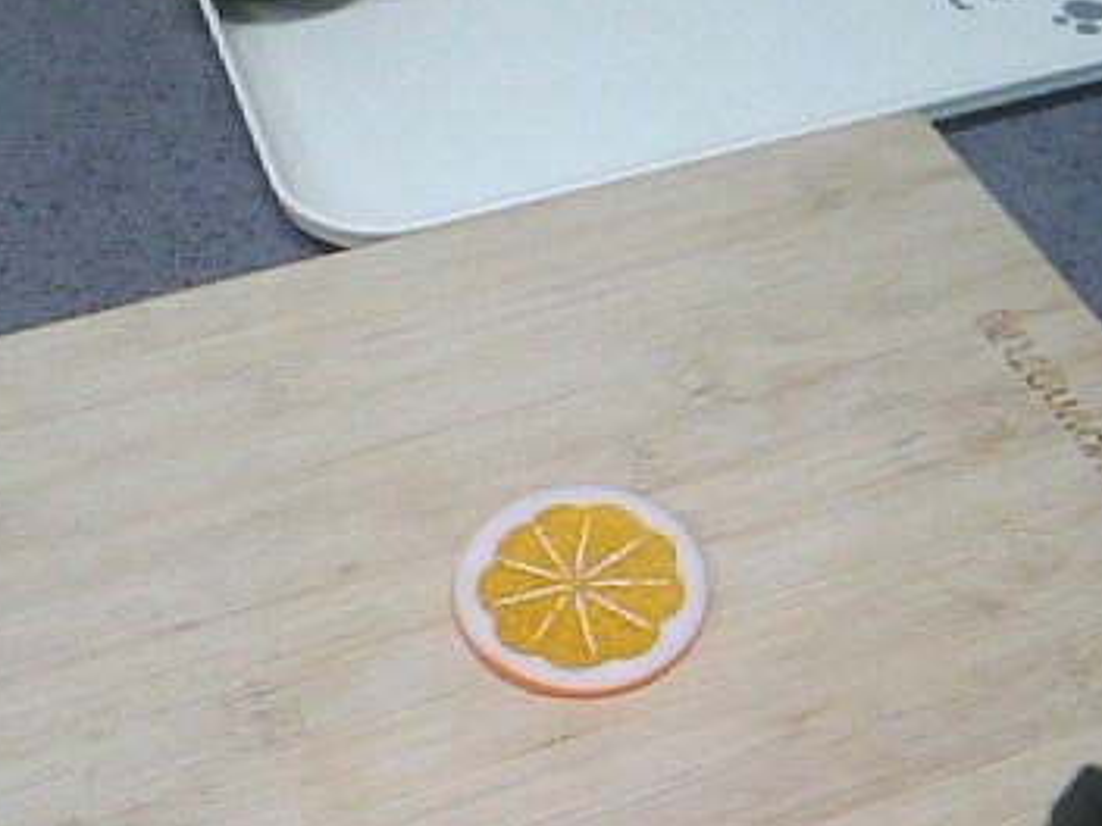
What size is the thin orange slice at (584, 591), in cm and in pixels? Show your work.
Physical size ≈ 5.6 cm
Opposite edges: (455, 591), (705, 591)
Size in pixels = 705 - 455 = 250 px
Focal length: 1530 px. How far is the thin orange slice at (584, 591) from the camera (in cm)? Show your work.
Distance from the camera = focal length × physical size / size in pixels = 1530 × 5.6 / 250 = 34.3 cm
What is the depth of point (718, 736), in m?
0.33
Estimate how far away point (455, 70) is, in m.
0.49
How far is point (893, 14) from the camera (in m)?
0.50
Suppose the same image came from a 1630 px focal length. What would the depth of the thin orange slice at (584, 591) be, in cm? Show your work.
Distance from the camera = focal length × physical size / size in pixels = 1630 × 5.6 / 250 = 36.5 cm
